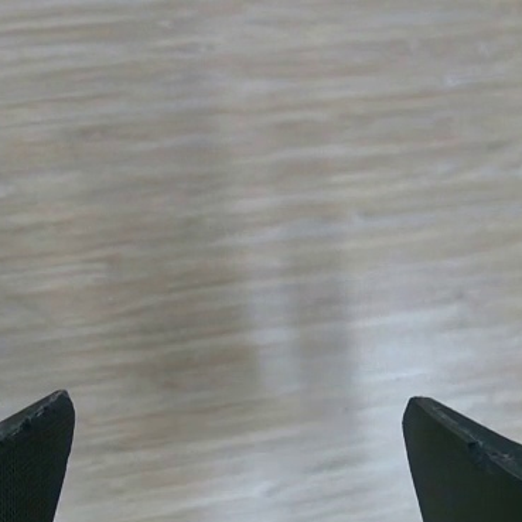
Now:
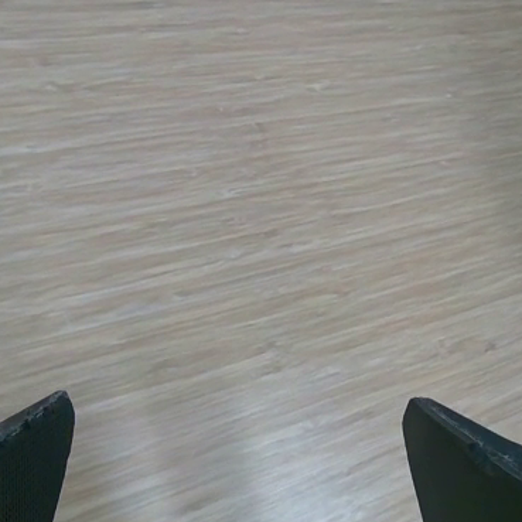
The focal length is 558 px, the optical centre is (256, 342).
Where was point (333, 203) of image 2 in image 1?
out of view
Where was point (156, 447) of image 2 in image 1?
[301, 395]
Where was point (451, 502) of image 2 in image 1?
on the gripper
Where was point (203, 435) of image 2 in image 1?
[356, 390]
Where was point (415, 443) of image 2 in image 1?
on the gripper
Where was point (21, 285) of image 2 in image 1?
[179, 178]
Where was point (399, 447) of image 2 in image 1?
out of view
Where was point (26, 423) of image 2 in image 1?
on the gripper
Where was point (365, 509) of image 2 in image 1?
out of view
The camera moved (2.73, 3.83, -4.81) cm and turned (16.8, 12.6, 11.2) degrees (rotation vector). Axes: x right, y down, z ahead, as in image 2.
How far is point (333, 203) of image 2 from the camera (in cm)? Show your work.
In image 1: out of view, so can't triangulate
Depth ≈ 33.2 cm
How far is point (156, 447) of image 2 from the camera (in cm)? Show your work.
In image 1: (301, 395)
Lens distortion: small
Without the rotation = (301, 395) rotated by (-16.8, -12.6, -11.2) degrees = (204, 572)
Disparity in y = 572 - 447 = 125 px
Pixels from centre = 572 - 342 = 230 px
Depth = (focal length · move down - pixels from centre · move ahead) / disparity = (558 · 3.83 - 230 · (-4.81)) / 125 = (2137.14 - (-1106.3)) / 125 = 3243.44 / 125 = 25.9 cm
